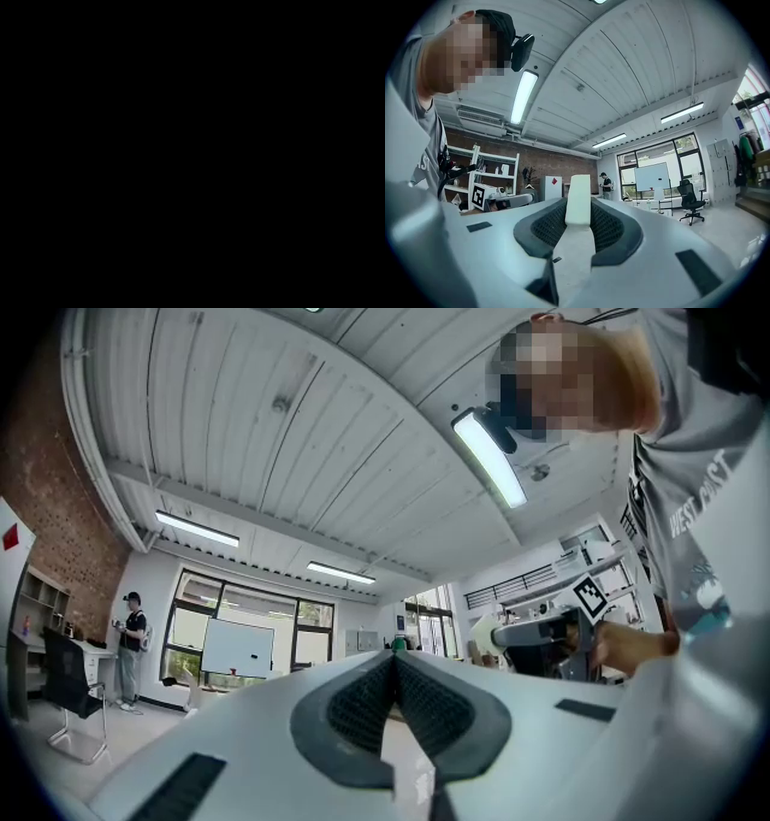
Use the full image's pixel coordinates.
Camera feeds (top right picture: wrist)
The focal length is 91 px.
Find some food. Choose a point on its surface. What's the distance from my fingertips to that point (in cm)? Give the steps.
Where the fingertips would meet: pixel (572, 197), depth ~ 10.7 cm
Food: pixel (579, 199), depth ~ 9.1 cm
Forward = object depth - fingertip depth = 9.1 - 10.7 = -1.6 cm
Right of the fingertips ~ 0.8 cm
Down from the fingertips ~ -0.5 cm
Distance = sqrt(forward**2 + right**2 + down**2) = sqrt((-1.6)**2 + 0.8**2 + (-0.5)**2) = 1.9 cm
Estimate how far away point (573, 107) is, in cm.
193.0
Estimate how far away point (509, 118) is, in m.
1.983
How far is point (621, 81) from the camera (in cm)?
126.7
